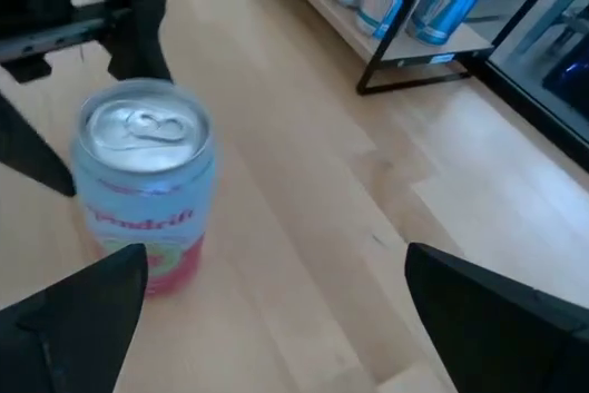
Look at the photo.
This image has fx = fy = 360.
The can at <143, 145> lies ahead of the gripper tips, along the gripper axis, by 2 inches.
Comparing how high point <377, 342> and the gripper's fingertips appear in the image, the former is lower.
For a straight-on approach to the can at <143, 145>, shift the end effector 2 inches to the left and 1 inch up.
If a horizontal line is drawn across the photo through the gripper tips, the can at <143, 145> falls above it.
